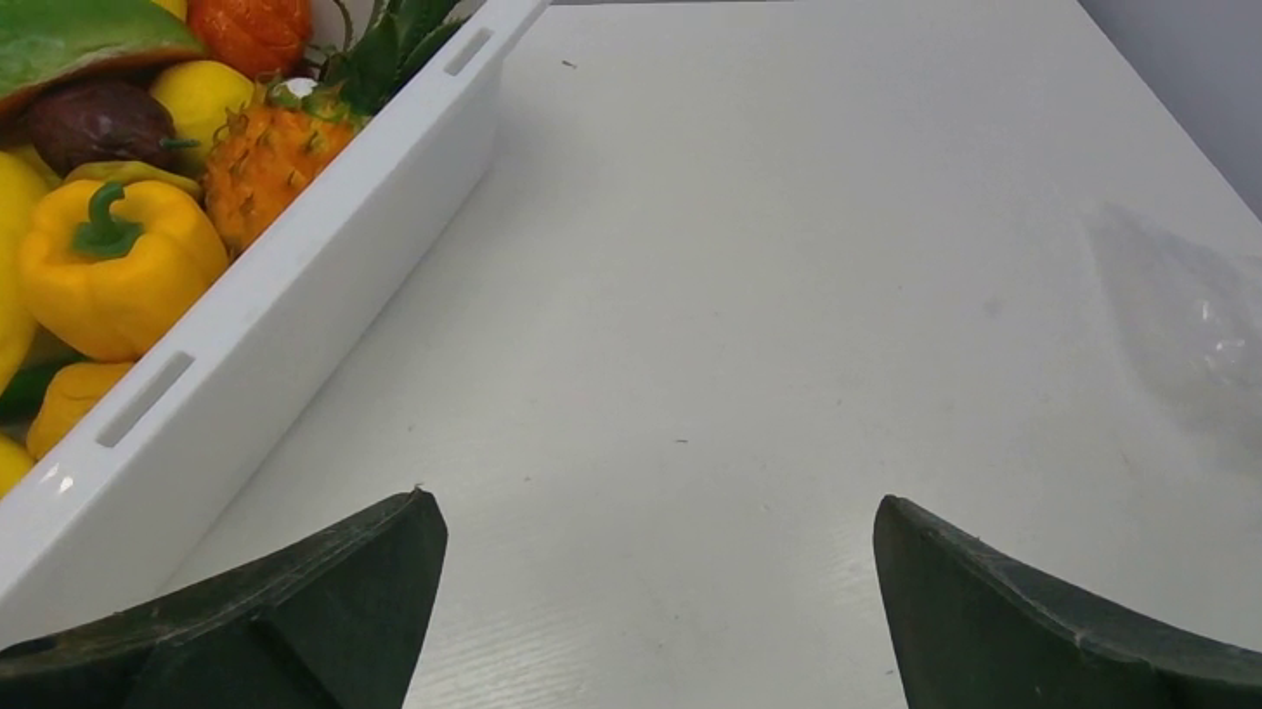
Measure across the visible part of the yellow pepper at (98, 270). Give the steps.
Real size ≈ 7.8 cm
Opposite edges: (44, 325), (179, 190)
Size in the image = √((179 − 44)² + (325 − 190)²) = 191 px
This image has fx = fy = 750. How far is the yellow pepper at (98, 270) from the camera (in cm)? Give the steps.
Distance = focal length × real size / size in the image = 750 × 7.8 / 191 = 30.6 cm
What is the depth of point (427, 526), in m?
0.142
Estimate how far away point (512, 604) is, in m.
0.377
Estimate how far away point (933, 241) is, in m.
0.563
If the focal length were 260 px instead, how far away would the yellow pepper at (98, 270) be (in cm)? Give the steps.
Distance = focal length × real size / size in the image = 260 × 7.8 / 191 = 10.6 cm
